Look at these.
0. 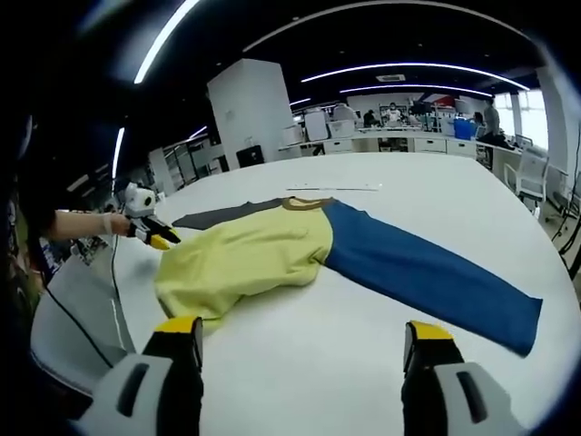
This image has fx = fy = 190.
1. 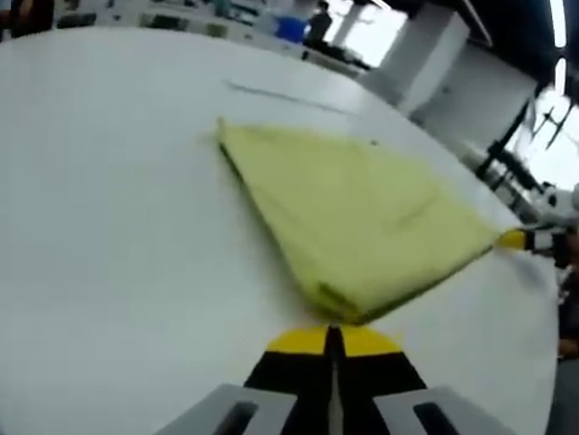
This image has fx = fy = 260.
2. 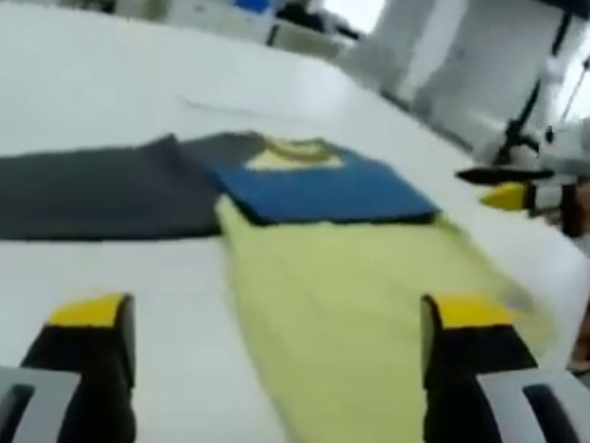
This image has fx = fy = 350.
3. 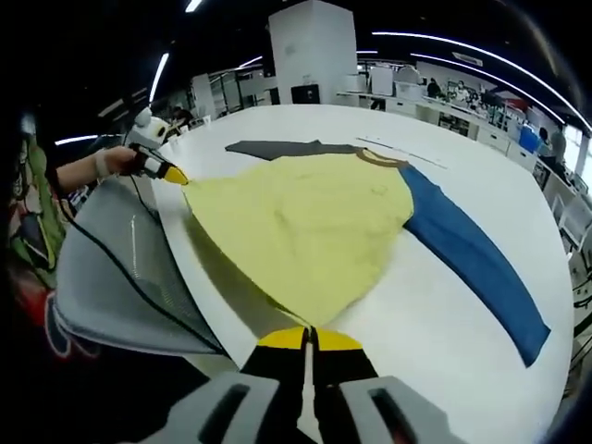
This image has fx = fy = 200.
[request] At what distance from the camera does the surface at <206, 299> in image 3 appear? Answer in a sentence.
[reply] The distance from the camera to the surface at <206, 299> in image 3 is 7.8 in.
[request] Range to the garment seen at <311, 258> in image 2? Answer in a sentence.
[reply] The depth of the garment seen at <311, 258> in image 2 is 12.1 in.
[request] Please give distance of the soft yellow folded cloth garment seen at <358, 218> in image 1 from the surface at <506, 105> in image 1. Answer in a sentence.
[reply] Between the soft yellow folded cloth garment seen at <358, 218> in image 1 and the surface at <506, 105> in image 1, the distance is 191.8 in.
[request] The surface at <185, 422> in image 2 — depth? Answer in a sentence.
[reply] The surface at <185, 422> in image 2 lies at roughly 6.3 in from the camera.
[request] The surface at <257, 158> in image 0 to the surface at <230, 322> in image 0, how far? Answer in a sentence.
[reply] A string stretched from the surface at <257, 158> in image 0 to the surface at <230, 322> in image 0 would measure 111.2 in.
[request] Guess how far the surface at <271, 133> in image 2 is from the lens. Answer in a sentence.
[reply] The distance between the lens and the surface at <271, 133> in image 2 is 19.9 in.
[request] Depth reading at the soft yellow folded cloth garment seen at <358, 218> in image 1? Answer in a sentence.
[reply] Along the camera's viewing axis, the soft yellow folded cloth garment seen at <358, 218> in image 1 is 7.8 in out.
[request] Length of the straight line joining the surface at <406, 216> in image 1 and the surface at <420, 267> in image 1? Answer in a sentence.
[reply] From the surface at <406, 216> in image 1 to the surface at <420, 267> in image 1 it is 2.7 in.
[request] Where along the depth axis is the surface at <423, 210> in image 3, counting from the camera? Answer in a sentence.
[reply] The image puts the surface at <423, 210> in image 3 at a depth of 10.4 in.
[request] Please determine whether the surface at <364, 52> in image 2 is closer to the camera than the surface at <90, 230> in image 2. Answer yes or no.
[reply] no
